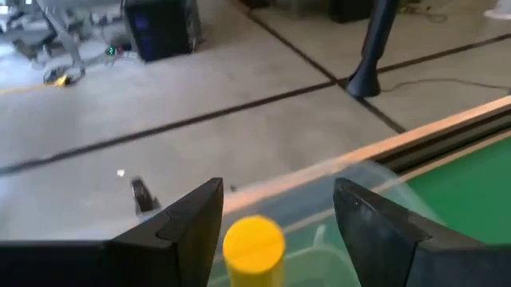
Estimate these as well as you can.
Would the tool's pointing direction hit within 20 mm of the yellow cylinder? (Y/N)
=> N
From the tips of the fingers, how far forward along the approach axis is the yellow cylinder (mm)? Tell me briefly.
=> 7 mm.
